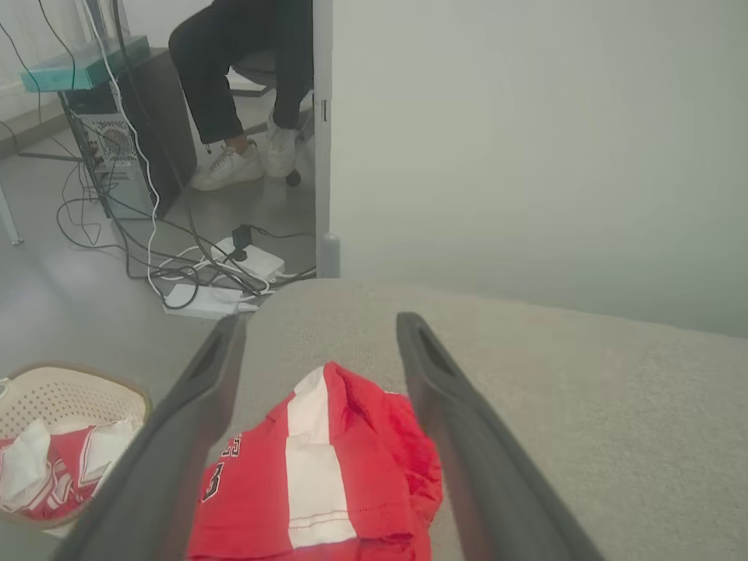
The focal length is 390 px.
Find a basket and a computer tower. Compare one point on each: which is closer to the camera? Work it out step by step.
Basket: pixel (62, 392), depth ≈ 70.0 cm
Computer tower: pixel (162, 127), depth ≈ 130.8 cm
Depths: 70.0 < 130.8
Answer: basket
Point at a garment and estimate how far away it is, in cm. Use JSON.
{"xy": [322, 489], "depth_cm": 24.7}
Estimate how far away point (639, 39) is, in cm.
48.0
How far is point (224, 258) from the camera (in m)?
1.123
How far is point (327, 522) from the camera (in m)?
0.229
